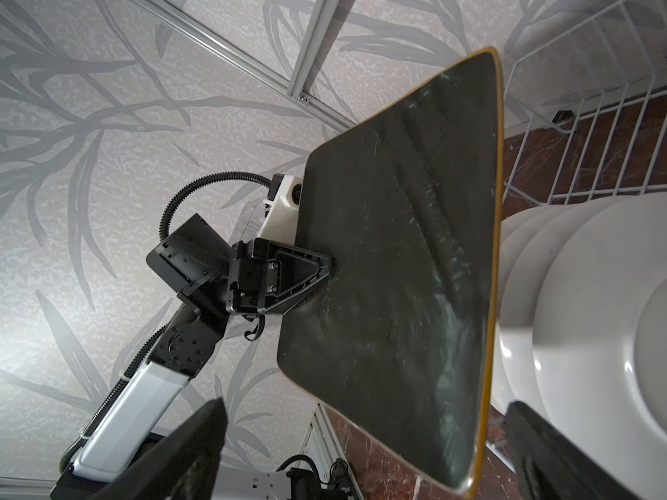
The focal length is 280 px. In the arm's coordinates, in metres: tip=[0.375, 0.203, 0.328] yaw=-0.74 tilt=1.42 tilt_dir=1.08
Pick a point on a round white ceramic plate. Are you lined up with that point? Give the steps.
Round white ceramic plate: at (653, 327)
Spot straight below the gripper: (481, 442)
Gap right in the picture ≈ 0.058 m
Gap up in the picture ≈ 0.056 m
Picture right, in the arm's axes = (cos(yaw), sin(yaw)) = (cos(-0.74), sin(-0.74)) = (0.738, -0.674)
Picture up, in the arm's axes = (-sin(yaw), cos(yaw)) = (0.674, 0.738)
Move = gap right * picture right + gap up * picture up = 0.058 * (0.738, -0.674) + 0.056 * (0.674, 0.738) = (0.081, 0.002) m
Target = tip + move = (0.375, 0.203) + (0.081, 0.002) = (0.456, 0.205) m
Length of the move = sqrt(0.081^2 + 0.002^2) = 0.081 m
Lined up (within 0.02 m)? 0.081 >= 0.02, so no
